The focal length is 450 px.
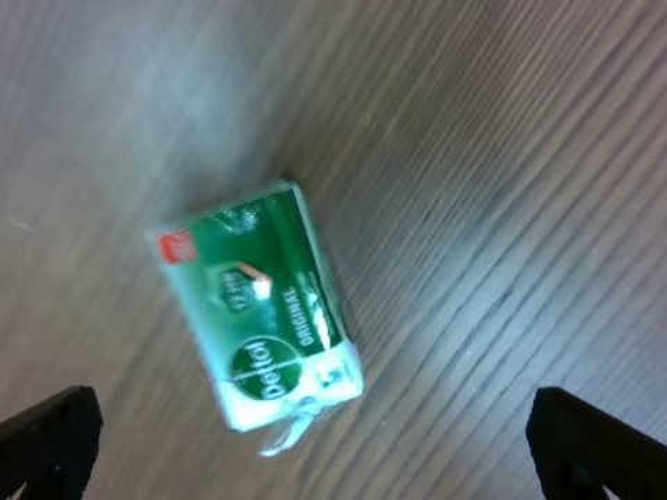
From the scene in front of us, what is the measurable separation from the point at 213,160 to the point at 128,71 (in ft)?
0.148

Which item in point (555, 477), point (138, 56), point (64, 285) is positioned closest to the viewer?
point (555, 477)

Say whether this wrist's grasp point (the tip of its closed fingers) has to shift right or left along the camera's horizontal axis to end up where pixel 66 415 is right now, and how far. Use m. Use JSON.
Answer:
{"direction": "left", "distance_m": 0.044}

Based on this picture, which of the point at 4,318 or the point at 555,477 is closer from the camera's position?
the point at 555,477

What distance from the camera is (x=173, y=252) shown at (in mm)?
162

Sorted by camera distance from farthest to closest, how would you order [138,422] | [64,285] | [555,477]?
[138,422] > [64,285] > [555,477]

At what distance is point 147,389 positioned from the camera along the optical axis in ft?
0.668

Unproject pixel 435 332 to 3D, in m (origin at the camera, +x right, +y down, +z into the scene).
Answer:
(0.046, 0.037, 0.207)

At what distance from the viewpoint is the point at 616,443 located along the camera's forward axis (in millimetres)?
71

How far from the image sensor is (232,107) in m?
0.173

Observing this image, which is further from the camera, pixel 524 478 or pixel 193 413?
pixel 524 478

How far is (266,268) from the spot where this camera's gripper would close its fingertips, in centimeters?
7.7

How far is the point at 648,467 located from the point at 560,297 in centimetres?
15.4

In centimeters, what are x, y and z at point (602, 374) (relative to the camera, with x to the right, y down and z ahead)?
(12.8, 5.9, 22.1)

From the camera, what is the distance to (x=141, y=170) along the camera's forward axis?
17.6 centimetres

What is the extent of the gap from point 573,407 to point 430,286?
0.388 ft

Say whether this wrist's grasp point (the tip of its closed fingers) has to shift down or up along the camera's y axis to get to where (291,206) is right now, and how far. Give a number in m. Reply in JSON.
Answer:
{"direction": "up", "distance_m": 0.050}

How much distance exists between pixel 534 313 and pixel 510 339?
16mm

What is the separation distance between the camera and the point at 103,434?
20.8 cm

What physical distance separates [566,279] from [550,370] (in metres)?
0.045

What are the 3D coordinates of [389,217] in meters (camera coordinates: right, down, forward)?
(0.023, -0.014, 0.190)

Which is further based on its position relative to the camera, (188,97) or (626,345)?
(626,345)

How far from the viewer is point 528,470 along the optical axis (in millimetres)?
234

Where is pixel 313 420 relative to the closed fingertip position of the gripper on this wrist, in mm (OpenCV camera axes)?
(-4, 47, 120)

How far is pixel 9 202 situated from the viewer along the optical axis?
0.175 m

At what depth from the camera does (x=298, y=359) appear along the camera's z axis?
174 mm

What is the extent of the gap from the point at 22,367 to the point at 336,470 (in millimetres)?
156
